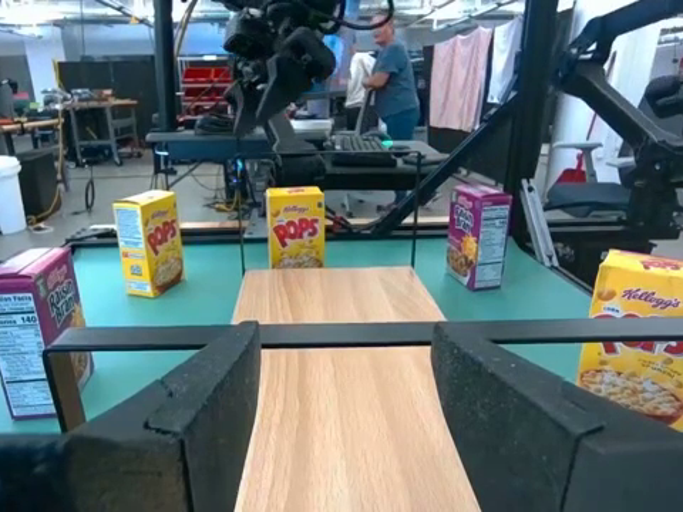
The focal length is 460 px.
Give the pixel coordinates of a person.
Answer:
(387, 71)

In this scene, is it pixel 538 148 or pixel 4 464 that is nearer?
pixel 4 464

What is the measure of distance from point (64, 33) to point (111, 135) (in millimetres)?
970

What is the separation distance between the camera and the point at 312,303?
45.7 centimetres

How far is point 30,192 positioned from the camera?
351.3 cm

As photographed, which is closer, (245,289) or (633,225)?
(245,289)

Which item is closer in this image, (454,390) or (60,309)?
(454,390)

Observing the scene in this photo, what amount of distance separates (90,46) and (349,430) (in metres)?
4.84

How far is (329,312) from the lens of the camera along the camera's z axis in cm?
43.6

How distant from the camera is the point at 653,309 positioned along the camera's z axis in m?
0.35

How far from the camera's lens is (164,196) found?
57.8 cm

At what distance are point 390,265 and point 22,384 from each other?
1.585ft

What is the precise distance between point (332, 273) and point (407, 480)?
0.975ft

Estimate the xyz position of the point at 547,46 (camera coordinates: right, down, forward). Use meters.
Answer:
(0.293, -0.301, 0.684)

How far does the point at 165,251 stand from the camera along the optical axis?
0.59 meters

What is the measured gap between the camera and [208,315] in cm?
53.2

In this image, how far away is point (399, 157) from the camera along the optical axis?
1.27 metres

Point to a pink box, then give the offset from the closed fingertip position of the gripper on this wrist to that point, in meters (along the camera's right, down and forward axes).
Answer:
(24, 349), offset (-0.241, 0.050, 0.218)

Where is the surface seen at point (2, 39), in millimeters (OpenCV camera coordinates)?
(-3023, -1935, 3859)
